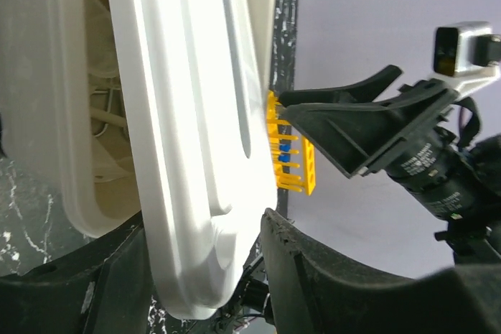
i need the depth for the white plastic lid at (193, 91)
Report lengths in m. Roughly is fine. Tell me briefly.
The white plastic lid at (193, 91) sits about 0.13 metres away.

